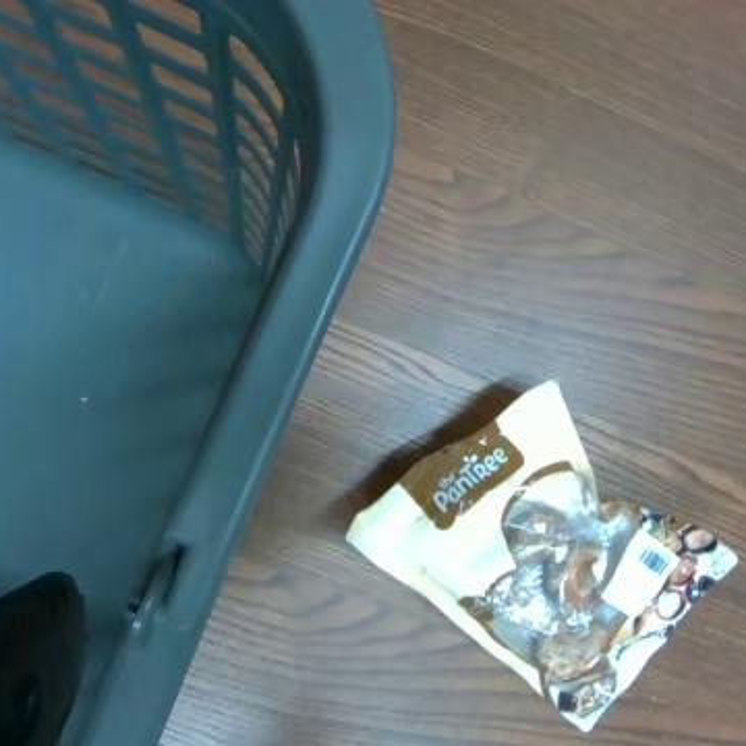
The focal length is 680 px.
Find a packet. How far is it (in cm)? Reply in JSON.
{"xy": [562, 572], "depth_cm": 41.5}
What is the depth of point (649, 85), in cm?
48.0
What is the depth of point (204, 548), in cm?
14.9
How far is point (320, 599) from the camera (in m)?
0.421
